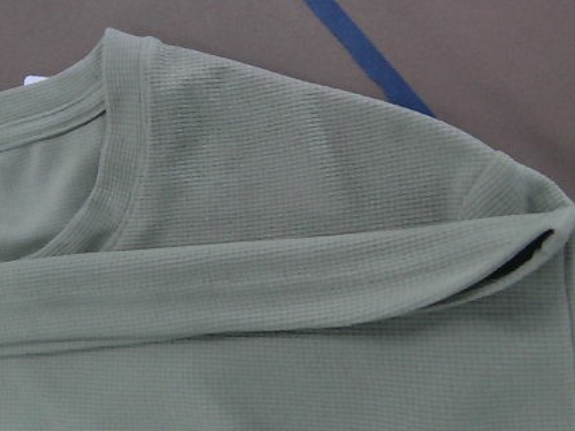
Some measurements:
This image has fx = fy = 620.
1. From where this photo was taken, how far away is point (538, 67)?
24.0 centimeters.
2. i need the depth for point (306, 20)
25.6 centimeters.
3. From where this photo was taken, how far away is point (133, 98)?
26.6 centimeters.
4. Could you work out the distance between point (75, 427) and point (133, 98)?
14.5 centimeters.
